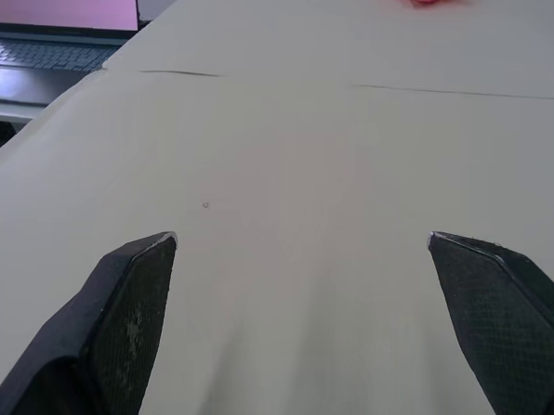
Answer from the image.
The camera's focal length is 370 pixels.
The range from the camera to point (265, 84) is 30.2 cm.
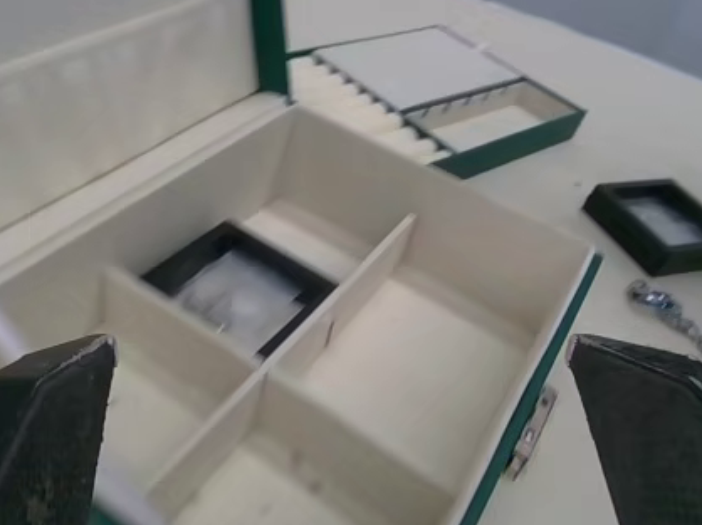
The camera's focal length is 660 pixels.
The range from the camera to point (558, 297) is 31.4 cm.
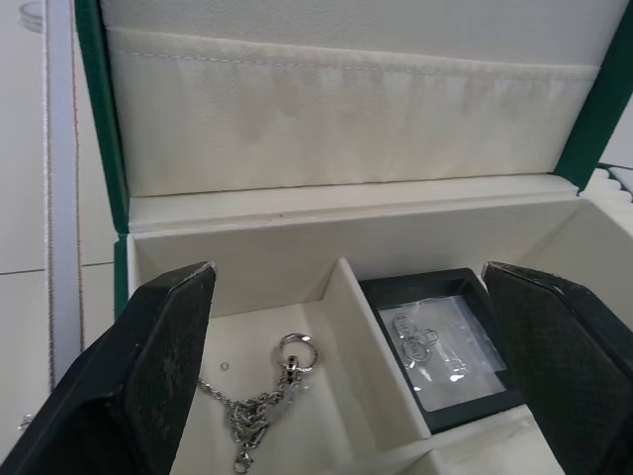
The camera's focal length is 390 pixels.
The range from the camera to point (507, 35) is 15.6 cm.
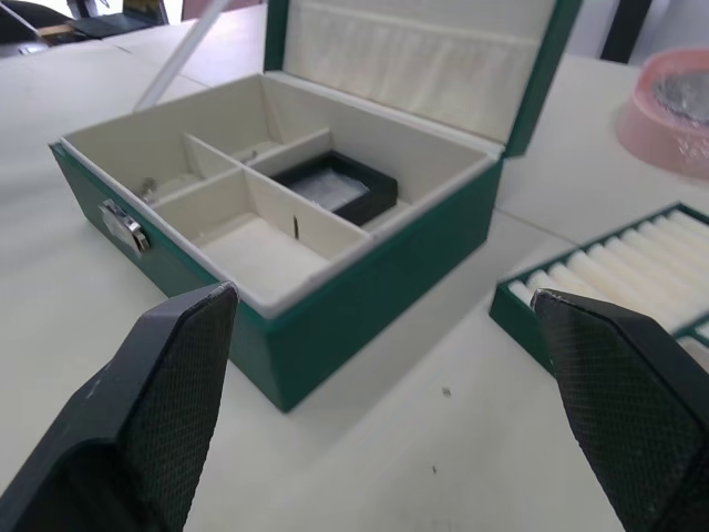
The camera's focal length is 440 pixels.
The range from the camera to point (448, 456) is 17.6 cm.
